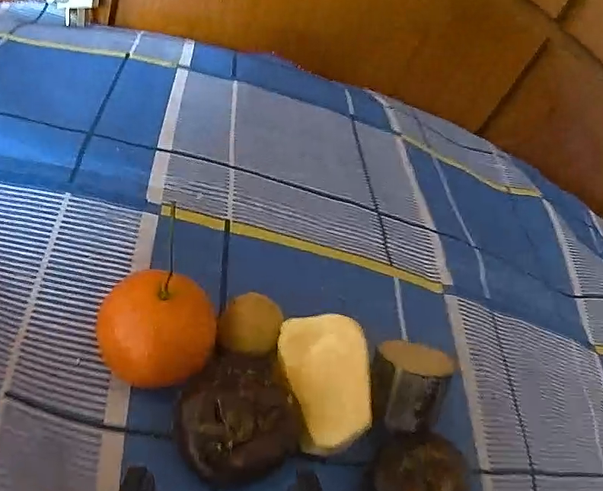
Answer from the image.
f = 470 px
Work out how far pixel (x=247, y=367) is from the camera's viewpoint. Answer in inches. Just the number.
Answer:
6.2
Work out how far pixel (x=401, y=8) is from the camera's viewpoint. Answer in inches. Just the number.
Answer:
15.1
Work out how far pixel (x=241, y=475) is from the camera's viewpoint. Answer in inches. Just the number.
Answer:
5.2
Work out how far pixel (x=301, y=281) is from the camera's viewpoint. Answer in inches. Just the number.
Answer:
8.7
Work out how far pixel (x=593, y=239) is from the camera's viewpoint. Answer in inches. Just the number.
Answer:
18.8
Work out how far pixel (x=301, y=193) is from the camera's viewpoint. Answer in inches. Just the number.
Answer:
10.5
